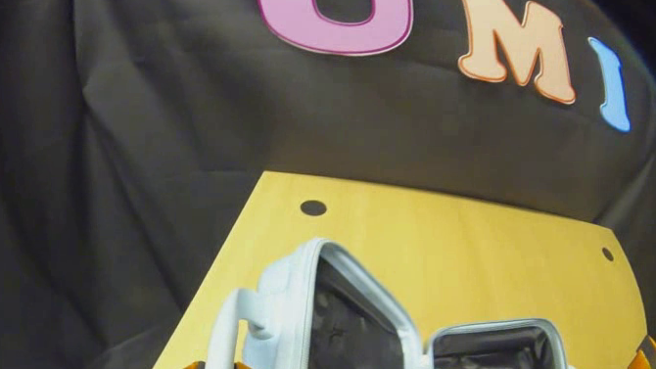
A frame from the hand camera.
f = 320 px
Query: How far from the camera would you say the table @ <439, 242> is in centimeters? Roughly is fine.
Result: Maybe 60 centimeters.
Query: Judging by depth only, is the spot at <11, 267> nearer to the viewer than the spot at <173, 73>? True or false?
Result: true
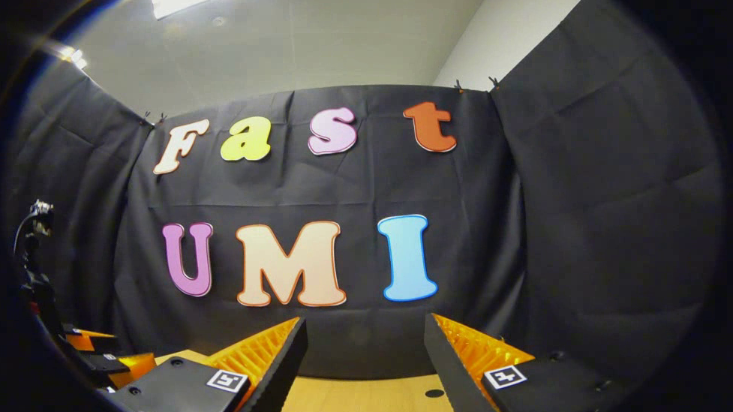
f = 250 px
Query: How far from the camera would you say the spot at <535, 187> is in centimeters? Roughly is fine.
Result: Maybe 74 centimeters.
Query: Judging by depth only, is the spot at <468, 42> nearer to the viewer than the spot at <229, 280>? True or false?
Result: false
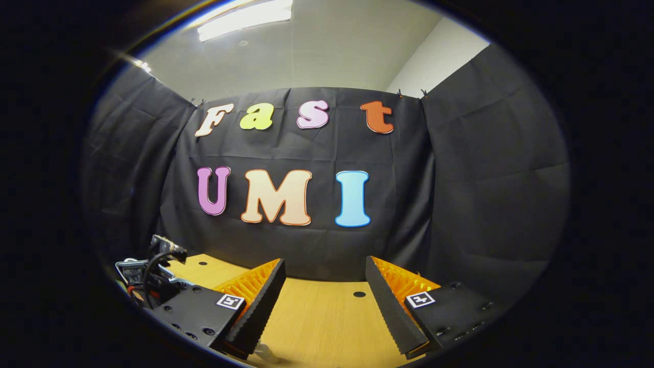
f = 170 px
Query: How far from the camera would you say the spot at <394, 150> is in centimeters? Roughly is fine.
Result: Maybe 85 centimeters.
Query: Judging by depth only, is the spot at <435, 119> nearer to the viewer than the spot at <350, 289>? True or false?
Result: false
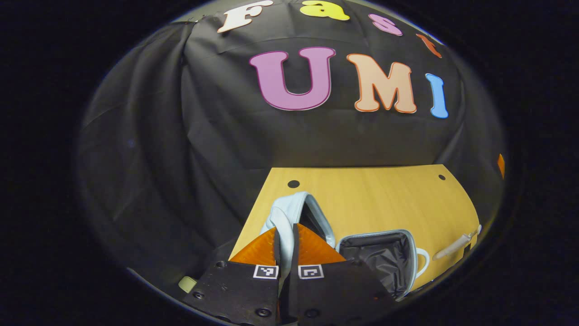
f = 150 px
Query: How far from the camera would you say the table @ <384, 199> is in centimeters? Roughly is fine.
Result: Maybe 44 centimeters.
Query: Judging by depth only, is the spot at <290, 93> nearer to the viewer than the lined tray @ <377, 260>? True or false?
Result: false
